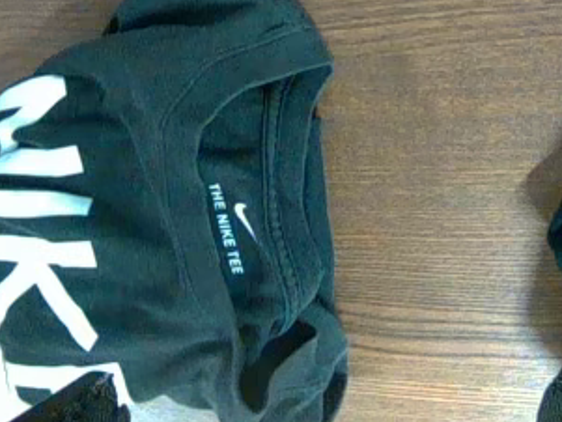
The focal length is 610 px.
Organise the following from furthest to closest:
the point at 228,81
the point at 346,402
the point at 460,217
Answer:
the point at 346,402 > the point at 460,217 > the point at 228,81

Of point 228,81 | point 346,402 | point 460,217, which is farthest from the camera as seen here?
point 346,402

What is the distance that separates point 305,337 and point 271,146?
0.10 meters

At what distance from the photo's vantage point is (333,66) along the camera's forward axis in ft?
1.05

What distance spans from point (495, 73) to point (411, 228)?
92 millimetres

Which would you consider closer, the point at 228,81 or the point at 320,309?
the point at 228,81

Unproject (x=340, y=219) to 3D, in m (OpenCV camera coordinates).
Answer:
(0.034, 0.004, 0.339)

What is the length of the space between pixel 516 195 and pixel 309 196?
0.11 m

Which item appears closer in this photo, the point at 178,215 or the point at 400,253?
the point at 178,215

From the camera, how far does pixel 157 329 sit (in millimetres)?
314

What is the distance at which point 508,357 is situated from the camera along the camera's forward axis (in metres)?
0.32

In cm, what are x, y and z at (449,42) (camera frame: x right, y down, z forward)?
(8.6, -8.6, 30.0)

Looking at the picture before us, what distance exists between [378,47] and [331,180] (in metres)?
0.08

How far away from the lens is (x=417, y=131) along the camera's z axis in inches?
12.38

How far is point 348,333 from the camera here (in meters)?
0.35

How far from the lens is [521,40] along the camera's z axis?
28.8cm

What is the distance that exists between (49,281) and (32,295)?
15 mm

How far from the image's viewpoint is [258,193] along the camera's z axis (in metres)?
0.29

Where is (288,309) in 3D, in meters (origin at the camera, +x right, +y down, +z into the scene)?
(0.004, 0.047, 0.294)

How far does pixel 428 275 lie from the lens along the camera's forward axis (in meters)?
0.33

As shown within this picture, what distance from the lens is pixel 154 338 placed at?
1.031ft

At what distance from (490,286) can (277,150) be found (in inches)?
5.34

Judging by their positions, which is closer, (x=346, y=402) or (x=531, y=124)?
(x=531, y=124)
